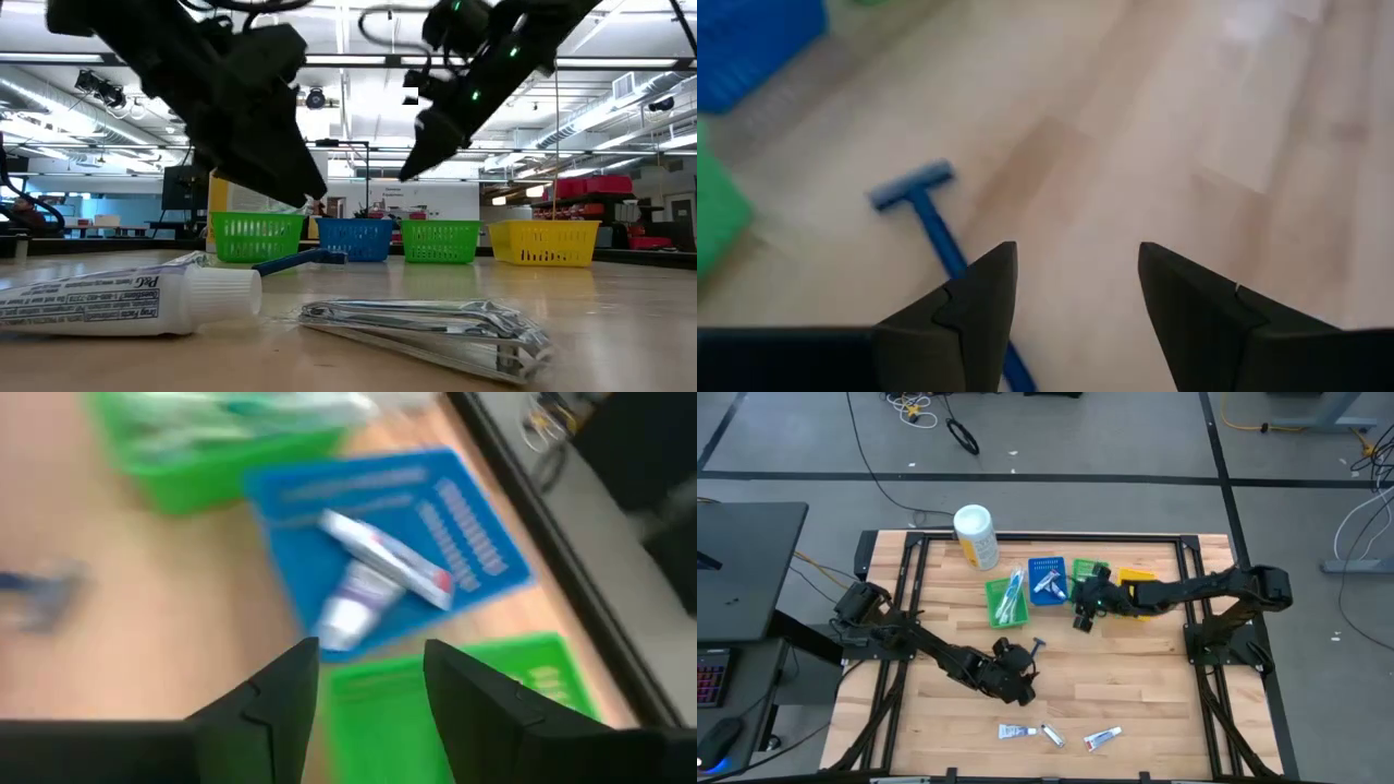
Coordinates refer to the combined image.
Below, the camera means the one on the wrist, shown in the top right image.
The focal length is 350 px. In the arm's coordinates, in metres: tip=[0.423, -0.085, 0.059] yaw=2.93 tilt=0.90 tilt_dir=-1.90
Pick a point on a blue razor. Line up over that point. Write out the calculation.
Blue razor: pixel (933, 222)
Where the gripper would land: (1051, 309)
Error right in the image ≈ -0.055 m
Error up in the image ≈ 0.032 m
Image right, in the arm's axes = (cos(yaw), sin(yaw)) = (cos(2.93), sin(2.93)) = (-0.978, 0.210)
Image up, in the arm's axes = (-sin(yaw), cos(yaw)) = (-0.210, -0.978)
Move = error right × image right + error up × image up = -0.055 × (-0.978, 0.210) + 0.032 × (-0.210, -0.978) = (0.047, -0.043) m
New position = tip + move = (0.423, -0.085) + (0.047, -0.043) = (0.470, -0.128) m
Length of the move = √(0.047² + (-0.043)²) = 0.064 m
Lined up before moving (within 0.02 m)? 0.064 ≥ 0.02, so no
